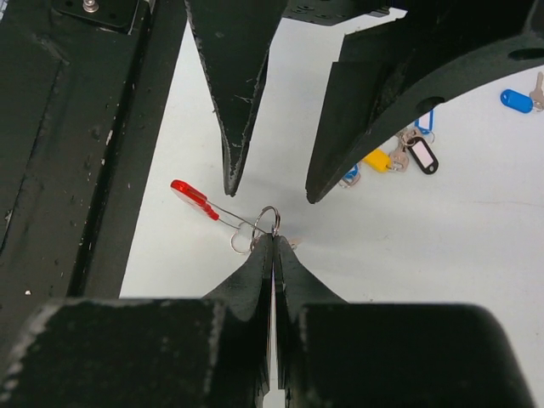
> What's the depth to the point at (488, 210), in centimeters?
About 39.8 cm.
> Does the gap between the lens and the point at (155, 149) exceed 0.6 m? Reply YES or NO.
NO.
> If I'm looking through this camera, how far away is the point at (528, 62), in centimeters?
About 8.5 cm.
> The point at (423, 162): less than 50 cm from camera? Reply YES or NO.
YES.
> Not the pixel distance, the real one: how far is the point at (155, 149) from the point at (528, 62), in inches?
About 12.0 in.
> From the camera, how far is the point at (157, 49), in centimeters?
About 34.3 cm.
